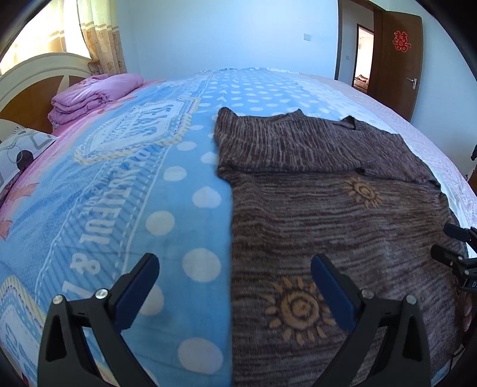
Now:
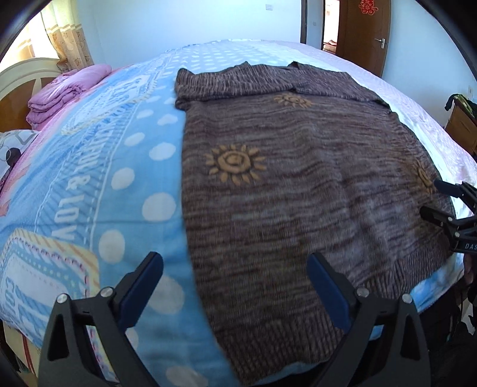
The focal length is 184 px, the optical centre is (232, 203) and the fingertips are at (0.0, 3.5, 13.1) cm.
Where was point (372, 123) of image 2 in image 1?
[430, 222]
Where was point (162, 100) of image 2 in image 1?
[198, 153]
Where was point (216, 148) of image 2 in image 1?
[278, 282]
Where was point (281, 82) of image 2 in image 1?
[345, 153]
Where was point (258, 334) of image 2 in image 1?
out of view
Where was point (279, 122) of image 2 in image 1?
[352, 235]
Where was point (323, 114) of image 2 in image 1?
[393, 218]
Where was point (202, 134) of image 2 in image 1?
[261, 254]
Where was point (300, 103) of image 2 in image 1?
[372, 200]
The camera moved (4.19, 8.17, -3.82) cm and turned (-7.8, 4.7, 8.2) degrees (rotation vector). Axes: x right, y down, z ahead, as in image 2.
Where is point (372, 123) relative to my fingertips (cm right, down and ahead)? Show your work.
Same point in image 1: (430, 222)
Lens distortion: too large to triangulate
Depth by eye ≈ 18.1 cm
Right of the camera ≈ 19.3 cm
Down from the camera ≈ -11.0 cm
Offset = (right, down, depth) - fingertips = (19.3, -11.0, 18.1) - (0.0, 3.5, 13.1) = (19.3, -14.5, 5.0) cm
Would closing now pinch that exact spot? no
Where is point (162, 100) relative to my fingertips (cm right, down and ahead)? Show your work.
Same point in image 1: (198, 153)
Lens distortion: too large to triangulate
Depth by eye ≈ 24.5 cm
Right of the camera ≈ -11.3 cm
Down from the camera ≈ -16.5 cm
Offset = (right, down, depth) - fingertips = (-11.3, -16.5, 24.5) - (0.0, 3.5, 13.1) = (-11.3, -20.0, 11.4) cm
Would closing now pinch that exact spot? no
